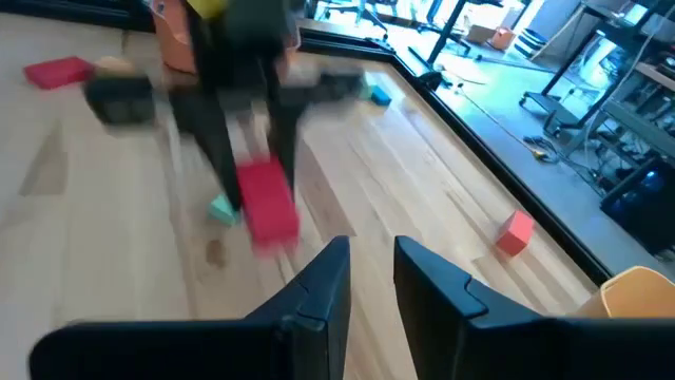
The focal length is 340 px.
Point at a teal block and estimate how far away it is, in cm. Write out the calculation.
Position in the image: (216, 207)
Edges: (212, 200), (235, 223)
Size in pixels = sqrt((235 - 212)^2 + (223 - 200)^2) = 33 px
Physical size: about 3.1 cm
Depth = focal length * physical size / size in pixels = 340 * 3.1 / 33 = 31.9 cm
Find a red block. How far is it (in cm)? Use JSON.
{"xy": [57, 73], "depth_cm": 39.6}
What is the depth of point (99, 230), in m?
0.296
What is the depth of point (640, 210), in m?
2.319
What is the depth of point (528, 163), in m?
2.649
